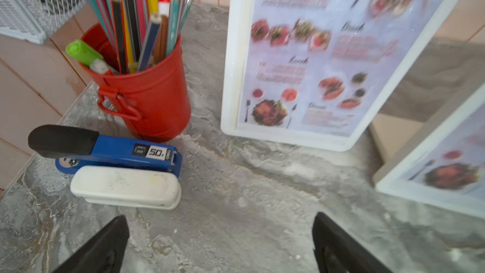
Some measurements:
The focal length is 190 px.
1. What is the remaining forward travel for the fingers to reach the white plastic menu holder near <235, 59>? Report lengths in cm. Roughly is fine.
around 13 centimeters
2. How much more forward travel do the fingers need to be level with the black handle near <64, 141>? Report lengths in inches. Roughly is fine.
around 4 inches
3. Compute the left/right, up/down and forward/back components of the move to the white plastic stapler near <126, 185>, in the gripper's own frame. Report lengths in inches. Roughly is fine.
left by 4 inches, then down by 2 inches, then forward by 3 inches
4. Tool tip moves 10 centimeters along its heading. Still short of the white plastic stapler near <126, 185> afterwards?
no
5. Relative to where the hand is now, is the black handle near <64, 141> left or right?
left
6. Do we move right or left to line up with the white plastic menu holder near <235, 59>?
right
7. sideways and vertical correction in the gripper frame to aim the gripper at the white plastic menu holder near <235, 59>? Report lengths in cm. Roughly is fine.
right by 2 centimeters, then up by 5 centimeters
